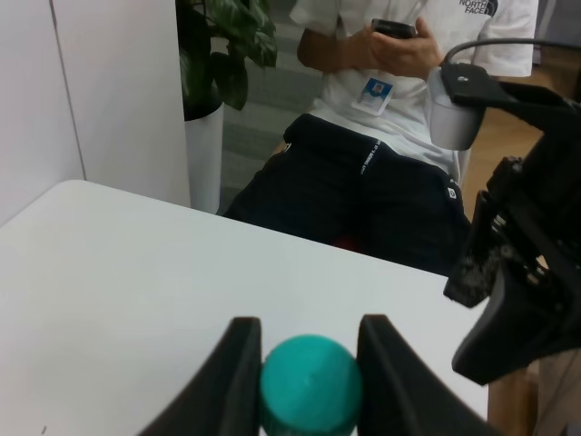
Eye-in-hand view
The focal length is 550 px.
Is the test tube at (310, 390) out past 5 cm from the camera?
Yes

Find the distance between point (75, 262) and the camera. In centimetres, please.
60.5 cm

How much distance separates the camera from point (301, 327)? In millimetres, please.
553 mm

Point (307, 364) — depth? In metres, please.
0.114 m

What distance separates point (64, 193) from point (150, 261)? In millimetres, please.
182 mm

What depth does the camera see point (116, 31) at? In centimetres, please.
71.0 cm

